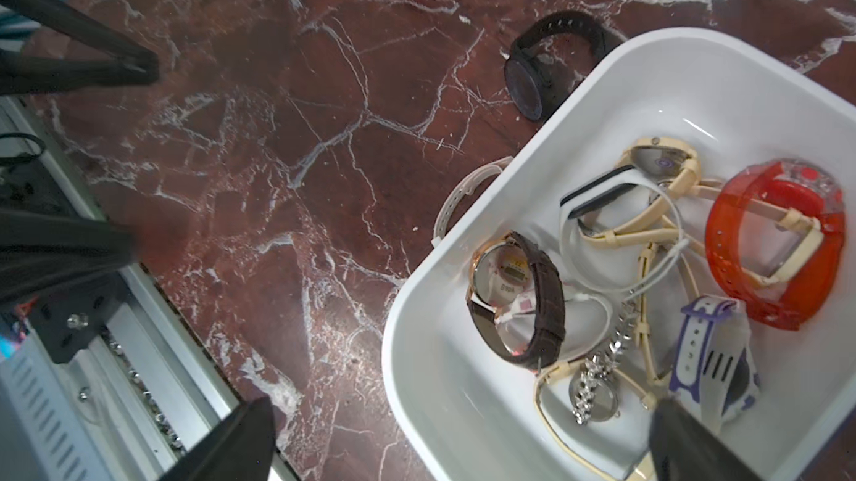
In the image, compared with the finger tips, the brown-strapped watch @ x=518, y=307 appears higher.
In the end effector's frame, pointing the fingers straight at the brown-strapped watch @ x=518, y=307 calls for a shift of 3.5 cm right and 7.6 cm down.
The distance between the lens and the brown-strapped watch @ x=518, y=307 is 23.6 cm.
